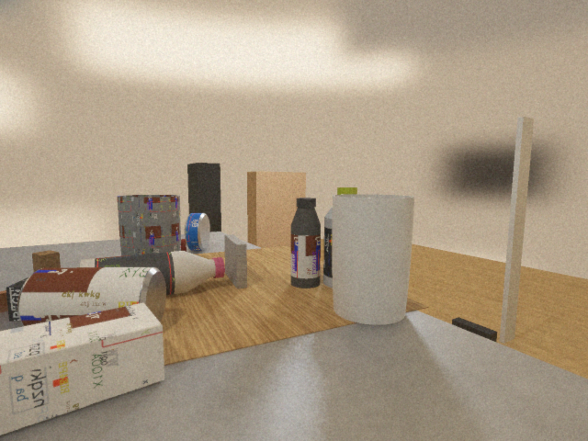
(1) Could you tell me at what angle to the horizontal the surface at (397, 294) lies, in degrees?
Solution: 87
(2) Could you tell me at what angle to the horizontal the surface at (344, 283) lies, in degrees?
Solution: 87
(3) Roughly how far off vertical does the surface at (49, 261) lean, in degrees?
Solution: 0
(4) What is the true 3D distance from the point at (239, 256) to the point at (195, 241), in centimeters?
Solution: 27.5
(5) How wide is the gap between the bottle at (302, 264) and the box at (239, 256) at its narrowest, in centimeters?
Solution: 6.7
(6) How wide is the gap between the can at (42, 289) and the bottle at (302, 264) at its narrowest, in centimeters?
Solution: 18.7
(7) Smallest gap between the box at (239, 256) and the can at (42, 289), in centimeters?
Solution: 12.0
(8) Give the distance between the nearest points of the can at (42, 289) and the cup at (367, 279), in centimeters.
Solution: 19.5
